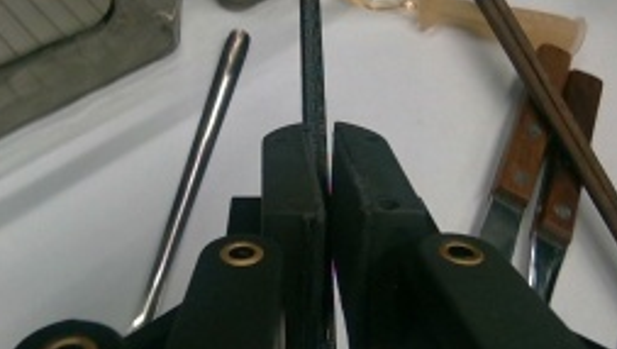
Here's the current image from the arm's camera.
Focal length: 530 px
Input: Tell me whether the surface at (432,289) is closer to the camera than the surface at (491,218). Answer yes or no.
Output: yes
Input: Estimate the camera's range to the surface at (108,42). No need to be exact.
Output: 7 inches
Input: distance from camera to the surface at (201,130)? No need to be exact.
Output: 8 inches
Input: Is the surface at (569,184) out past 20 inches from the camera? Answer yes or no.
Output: no
